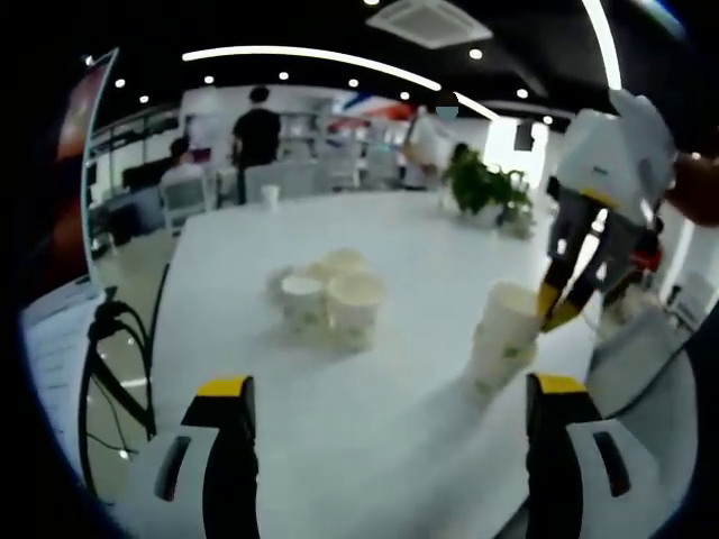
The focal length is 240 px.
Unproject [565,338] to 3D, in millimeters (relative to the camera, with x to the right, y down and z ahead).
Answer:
(349, 119, 349)

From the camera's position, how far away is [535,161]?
4.173 m

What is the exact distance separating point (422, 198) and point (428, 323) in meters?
1.072

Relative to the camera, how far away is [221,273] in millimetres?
422

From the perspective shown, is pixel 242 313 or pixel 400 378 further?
pixel 242 313

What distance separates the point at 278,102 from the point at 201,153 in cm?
262.5

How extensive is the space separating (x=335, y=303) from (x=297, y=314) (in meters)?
0.052

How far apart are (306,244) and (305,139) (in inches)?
189.36

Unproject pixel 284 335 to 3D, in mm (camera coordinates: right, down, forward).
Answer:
(-139, 83, 312)

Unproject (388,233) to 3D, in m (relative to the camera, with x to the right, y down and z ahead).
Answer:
(0.015, -0.131, 0.714)

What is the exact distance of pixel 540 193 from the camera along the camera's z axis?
13.962 feet

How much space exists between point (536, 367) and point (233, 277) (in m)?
0.566

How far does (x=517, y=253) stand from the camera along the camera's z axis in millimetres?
705

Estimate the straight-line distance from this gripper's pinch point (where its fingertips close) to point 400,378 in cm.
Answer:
16.7

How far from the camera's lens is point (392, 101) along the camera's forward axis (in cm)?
479.3

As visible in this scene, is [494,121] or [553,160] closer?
[553,160]

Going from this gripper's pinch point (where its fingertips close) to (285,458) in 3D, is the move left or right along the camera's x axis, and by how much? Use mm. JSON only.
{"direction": "left", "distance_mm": 90}

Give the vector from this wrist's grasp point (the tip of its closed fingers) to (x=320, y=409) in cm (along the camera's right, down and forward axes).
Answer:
(-6.4, 9.2, 9.9)

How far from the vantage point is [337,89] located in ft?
13.146

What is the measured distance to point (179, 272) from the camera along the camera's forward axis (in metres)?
0.401

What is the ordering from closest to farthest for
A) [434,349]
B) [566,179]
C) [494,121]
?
[566,179]
[434,349]
[494,121]

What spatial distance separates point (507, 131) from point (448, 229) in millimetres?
5695

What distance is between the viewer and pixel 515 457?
174 millimetres

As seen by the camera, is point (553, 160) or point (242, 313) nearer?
point (242, 313)

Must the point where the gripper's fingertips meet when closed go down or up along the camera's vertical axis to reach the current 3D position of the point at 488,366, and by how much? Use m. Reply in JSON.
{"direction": "down", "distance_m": 0.043}

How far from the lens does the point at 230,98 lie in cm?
286.6

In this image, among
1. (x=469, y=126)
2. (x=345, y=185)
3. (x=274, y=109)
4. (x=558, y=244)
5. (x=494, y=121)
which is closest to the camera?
(x=558, y=244)
